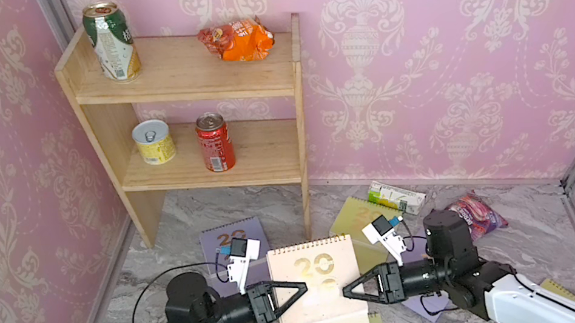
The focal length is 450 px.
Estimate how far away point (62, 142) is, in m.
0.929
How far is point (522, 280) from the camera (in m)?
0.617
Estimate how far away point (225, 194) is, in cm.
121.1
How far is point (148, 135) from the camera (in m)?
0.939
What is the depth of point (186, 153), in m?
0.992
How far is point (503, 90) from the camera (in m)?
1.041
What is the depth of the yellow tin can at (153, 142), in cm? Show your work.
Physical size ≈ 9.9 cm
Opposite edges: (153, 119), (153, 165)
Apparent size = 165 - 119 = 46 px
Depth = focal length × physical size / apparent size = 450 × 9.9 / 46 = 96.8 cm
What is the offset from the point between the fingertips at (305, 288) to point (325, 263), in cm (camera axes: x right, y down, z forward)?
3.4, -4.2, 0.8
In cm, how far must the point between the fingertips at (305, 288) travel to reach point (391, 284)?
15.0
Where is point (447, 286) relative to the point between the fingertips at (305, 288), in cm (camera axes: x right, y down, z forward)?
22.1, -1.4, -7.9
